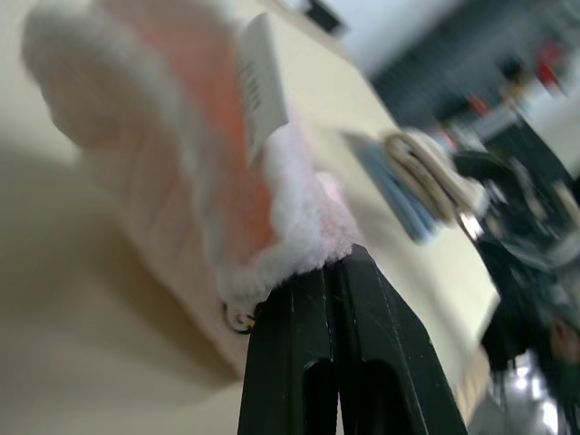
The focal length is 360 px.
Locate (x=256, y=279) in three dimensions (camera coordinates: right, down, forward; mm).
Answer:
(-6, 11, 67)

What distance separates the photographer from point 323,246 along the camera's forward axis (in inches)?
2.67

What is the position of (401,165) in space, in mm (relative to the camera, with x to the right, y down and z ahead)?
(152, -71, 482)

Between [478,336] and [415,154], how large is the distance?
0.255m

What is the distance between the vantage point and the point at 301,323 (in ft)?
0.199

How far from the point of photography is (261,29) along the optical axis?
0.275ft

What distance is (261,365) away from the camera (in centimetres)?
5.8

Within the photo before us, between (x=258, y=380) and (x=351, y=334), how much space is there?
17 mm

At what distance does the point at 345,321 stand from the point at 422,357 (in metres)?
0.014

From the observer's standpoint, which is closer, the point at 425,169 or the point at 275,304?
the point at 275,304

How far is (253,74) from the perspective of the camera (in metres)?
0.080

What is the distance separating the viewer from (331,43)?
81.3 centimetres

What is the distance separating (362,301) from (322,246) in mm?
12

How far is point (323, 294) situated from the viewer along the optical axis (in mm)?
65

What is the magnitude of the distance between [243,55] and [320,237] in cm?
4.8

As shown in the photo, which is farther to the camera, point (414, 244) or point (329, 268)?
point (414, 244)

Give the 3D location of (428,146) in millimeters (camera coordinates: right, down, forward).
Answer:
(194, -100, 497)

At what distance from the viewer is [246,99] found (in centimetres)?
7.9

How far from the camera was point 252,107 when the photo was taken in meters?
0.077

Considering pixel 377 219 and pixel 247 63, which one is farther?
pixel 377 219
